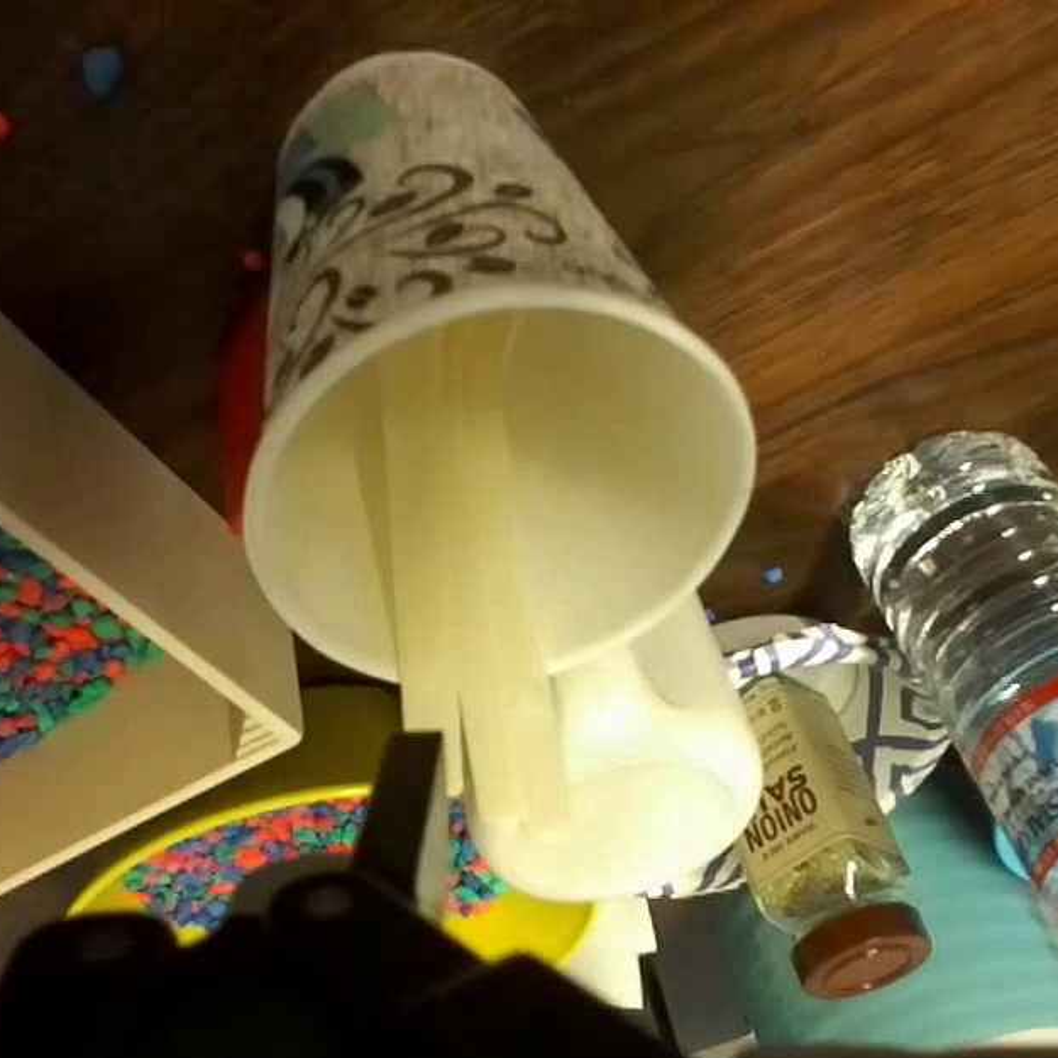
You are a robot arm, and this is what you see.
Input: Give the true size of the bottle at pixel (818, 843) along its longest axis.
Output: 10.6 cm
Input: Edge to edge, how wide is the bottle at pixel (818, 843)?
Output: 4.9 cm
Input: Which would the camera see as farther away: the yellow bowl at pixel (351, 713) or the cup at pixel (442, 231)?
Output: the yellow bowl
